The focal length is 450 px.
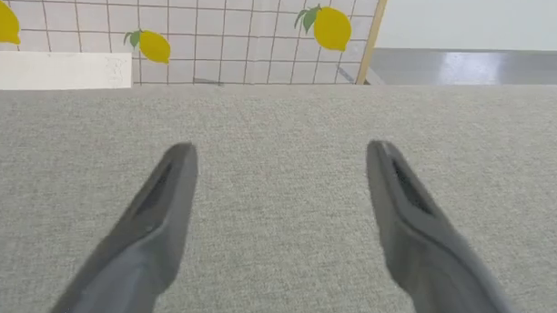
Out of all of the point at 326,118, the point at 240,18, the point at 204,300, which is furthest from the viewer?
the point at 240,18

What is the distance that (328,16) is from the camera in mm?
839

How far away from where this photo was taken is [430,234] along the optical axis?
0.262 ft

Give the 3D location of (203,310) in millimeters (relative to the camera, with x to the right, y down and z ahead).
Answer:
(-29, 59, 173)

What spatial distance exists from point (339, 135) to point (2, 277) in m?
0.20

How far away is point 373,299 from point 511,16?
121.7 centimetres

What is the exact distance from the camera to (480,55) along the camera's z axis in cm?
124.1

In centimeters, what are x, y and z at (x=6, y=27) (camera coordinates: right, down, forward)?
(-45.1, -21.4, 70.1)

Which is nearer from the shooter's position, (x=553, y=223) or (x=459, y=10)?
(x=553, y=223)

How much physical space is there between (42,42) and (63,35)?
38 millimetres

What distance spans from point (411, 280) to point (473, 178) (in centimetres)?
20.5

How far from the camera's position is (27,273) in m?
0.17

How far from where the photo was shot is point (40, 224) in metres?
0.20

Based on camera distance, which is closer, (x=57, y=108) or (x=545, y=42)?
(x=57, y=108)

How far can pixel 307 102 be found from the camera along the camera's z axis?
322 millimetres

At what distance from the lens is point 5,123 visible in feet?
0.84

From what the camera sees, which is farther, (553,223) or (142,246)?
(553,223)

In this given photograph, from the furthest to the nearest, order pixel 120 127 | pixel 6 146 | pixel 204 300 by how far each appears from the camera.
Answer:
1. pixel 120 127
2. pixel 6 146
3. pixel 204 300

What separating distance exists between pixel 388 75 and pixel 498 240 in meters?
0.96

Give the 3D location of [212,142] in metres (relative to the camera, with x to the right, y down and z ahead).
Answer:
(-0.039, -0.009, 0.263)

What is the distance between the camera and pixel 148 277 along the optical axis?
0.08m

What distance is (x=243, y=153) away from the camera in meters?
0.26

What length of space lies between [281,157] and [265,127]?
34 millimetres
